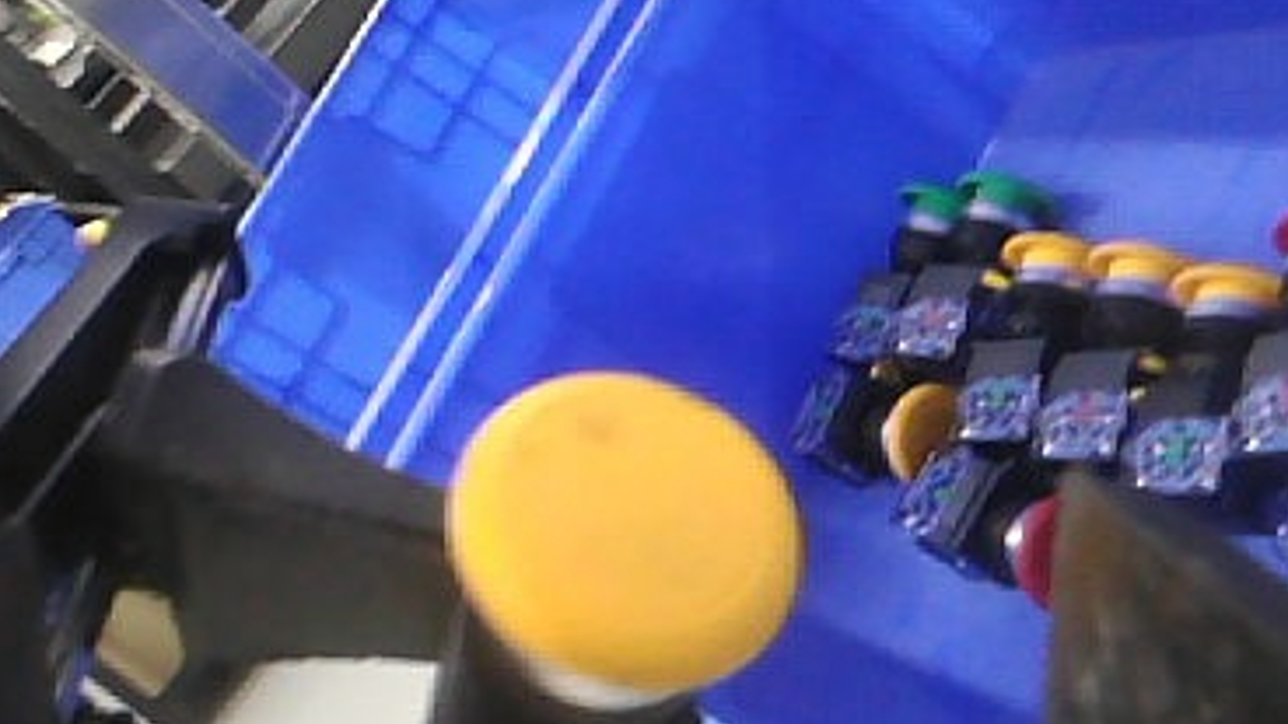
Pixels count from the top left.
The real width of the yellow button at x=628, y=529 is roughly 3.7 cm.
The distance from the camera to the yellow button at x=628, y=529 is 18.2 cm.
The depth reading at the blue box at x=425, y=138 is 111.5 cm.
